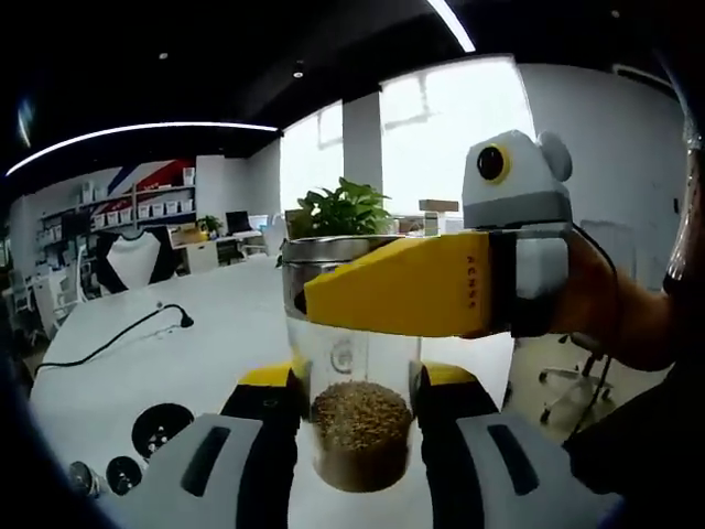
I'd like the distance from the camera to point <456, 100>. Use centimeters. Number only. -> 184
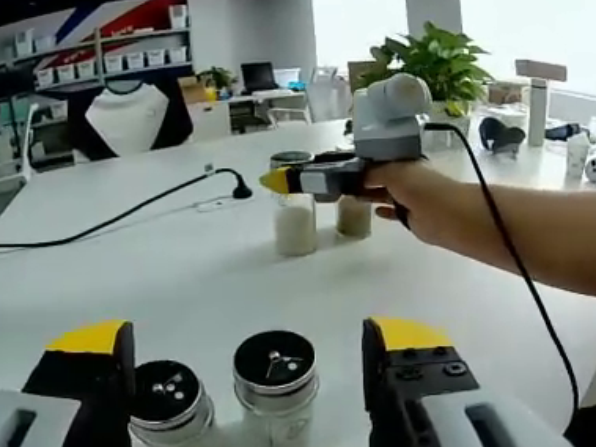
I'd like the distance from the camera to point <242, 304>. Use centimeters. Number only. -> 34
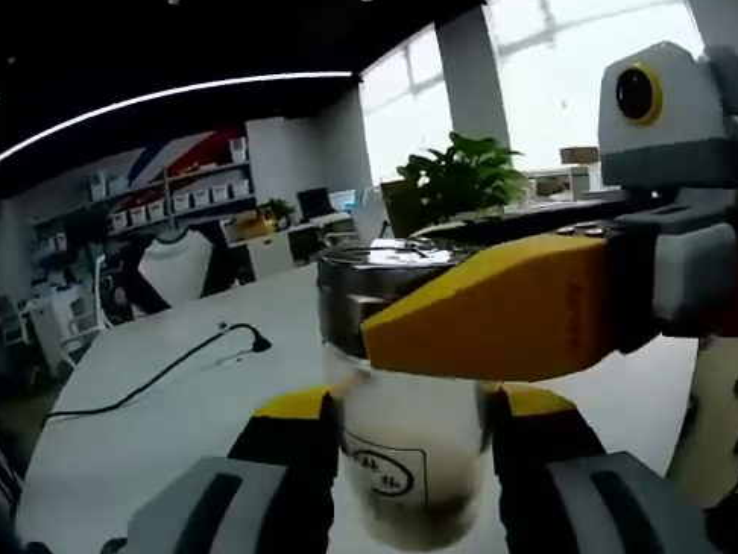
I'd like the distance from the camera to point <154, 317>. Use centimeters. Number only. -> 90
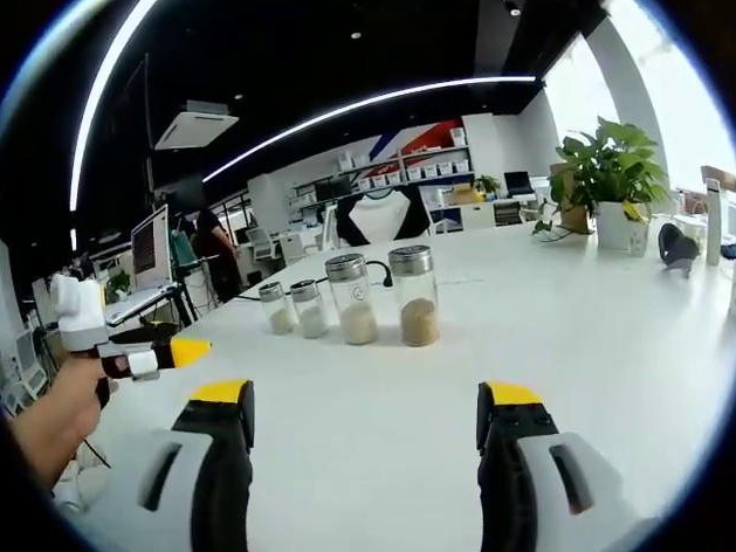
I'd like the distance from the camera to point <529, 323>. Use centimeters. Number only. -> 28
